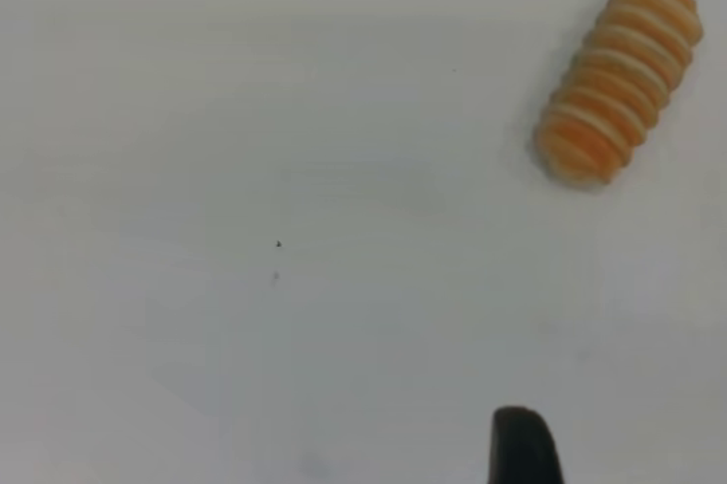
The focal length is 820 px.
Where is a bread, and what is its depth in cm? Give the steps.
Pixel: (617, 82)
Endpoints: (574, 56), (663, 109)
Apparent size = √((663 - 574)² + (109 - 56)²) = 104 px
Real size ≈ 6.2 cm
Distance = focal length · real size / apparent size = 820 · 6.2 / 104 = 48.9 cm
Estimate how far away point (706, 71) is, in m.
0.534
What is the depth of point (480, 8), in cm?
55.0
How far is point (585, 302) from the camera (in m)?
0.488
